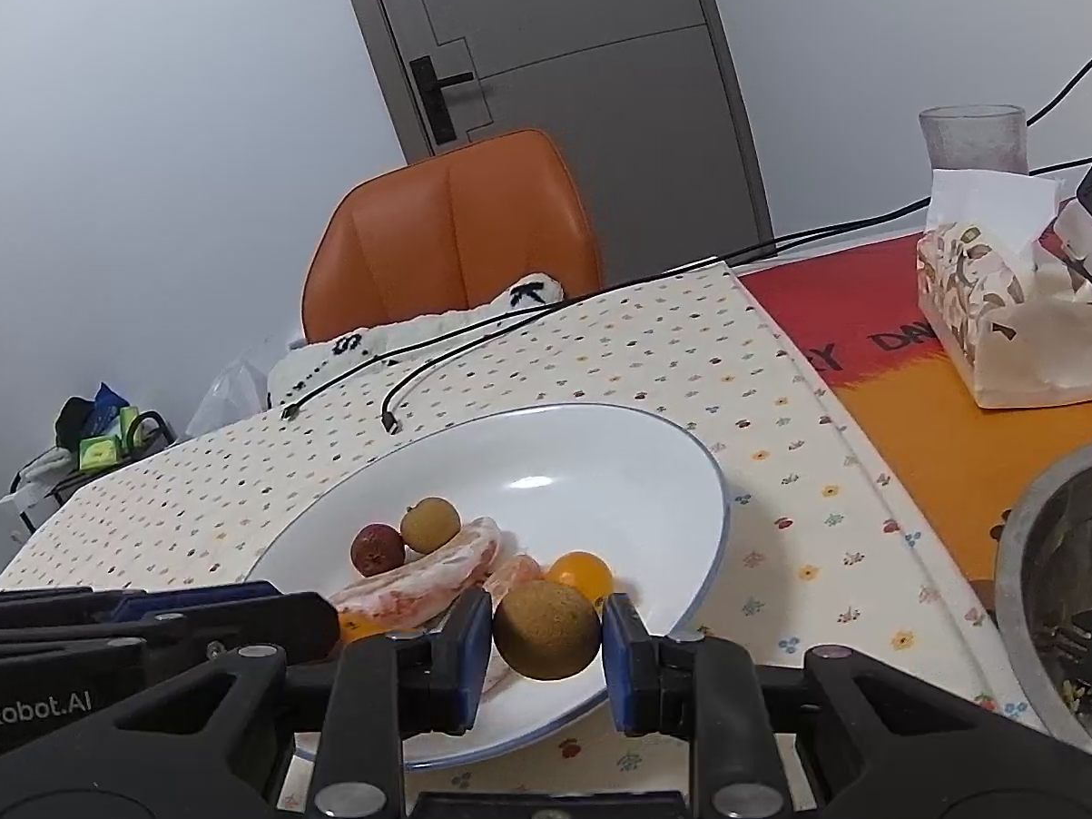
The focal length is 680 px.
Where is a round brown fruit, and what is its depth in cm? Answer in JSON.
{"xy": [544, 624], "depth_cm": 12.7}
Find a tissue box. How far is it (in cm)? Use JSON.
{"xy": [1033, 337], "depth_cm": 25.6}
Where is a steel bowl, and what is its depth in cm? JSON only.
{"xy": [1084, 518], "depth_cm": 16.1}
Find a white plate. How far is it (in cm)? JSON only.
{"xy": [620, 485], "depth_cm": 29.0}
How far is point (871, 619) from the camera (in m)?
0.203
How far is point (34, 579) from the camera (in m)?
0.447
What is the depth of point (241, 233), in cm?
165.6
